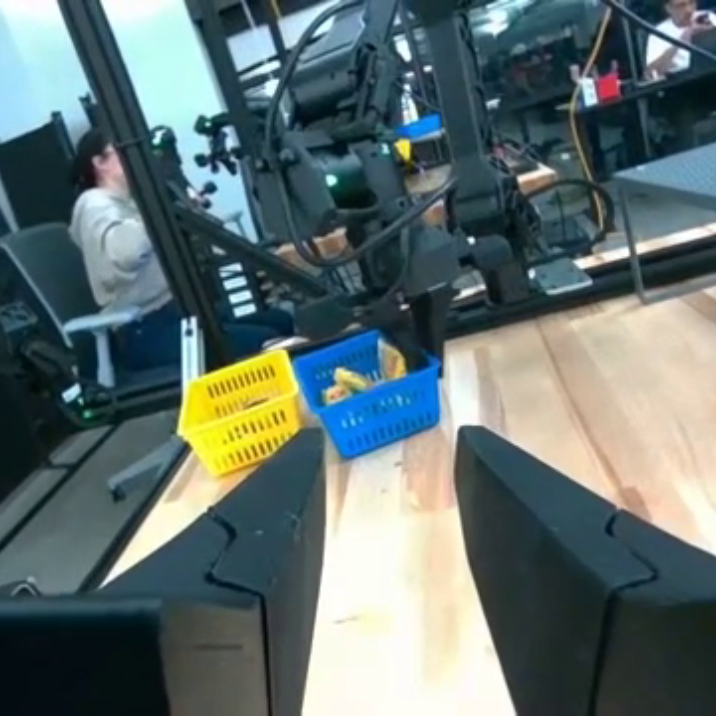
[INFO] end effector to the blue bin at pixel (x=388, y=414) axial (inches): 15.4
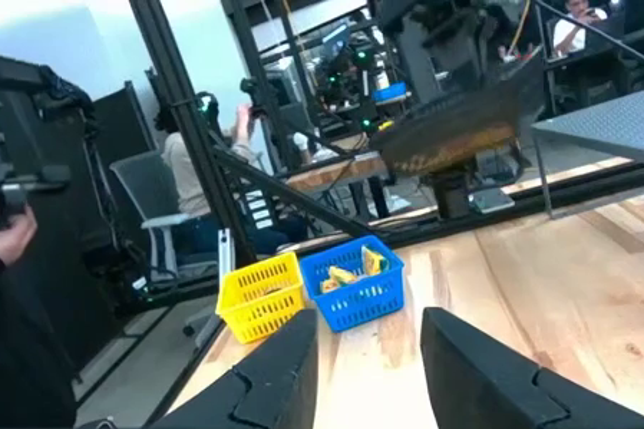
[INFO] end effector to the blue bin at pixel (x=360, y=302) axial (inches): 15.3
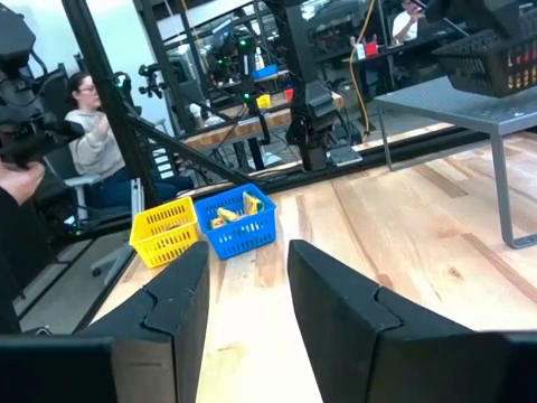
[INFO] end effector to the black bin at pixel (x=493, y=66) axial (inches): 11.4
